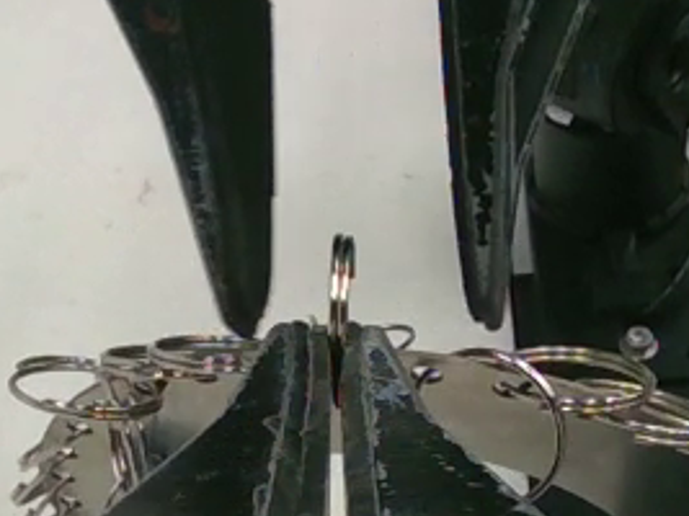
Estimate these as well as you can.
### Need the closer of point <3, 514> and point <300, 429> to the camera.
point <300, 429>

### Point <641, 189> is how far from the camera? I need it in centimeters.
approximately 43 centimeters

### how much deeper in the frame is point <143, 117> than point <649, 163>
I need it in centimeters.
approximately 15 centimeters

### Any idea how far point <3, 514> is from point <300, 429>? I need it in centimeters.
approximately 36 centimeters

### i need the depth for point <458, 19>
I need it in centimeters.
approximately 15 centimeters

